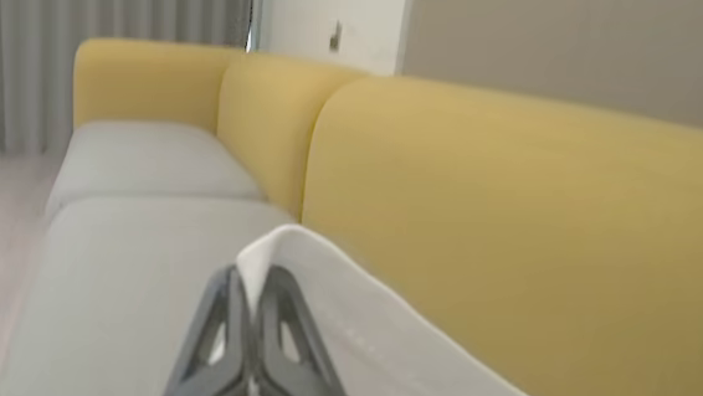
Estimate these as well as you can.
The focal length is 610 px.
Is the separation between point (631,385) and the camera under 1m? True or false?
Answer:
True
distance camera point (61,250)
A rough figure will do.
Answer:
1.00m
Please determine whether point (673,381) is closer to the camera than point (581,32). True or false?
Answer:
True
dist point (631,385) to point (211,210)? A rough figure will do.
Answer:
0.91m
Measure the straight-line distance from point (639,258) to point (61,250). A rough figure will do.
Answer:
0.87m
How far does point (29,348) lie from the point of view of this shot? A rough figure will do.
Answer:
0.68m
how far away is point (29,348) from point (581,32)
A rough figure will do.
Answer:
1.03m
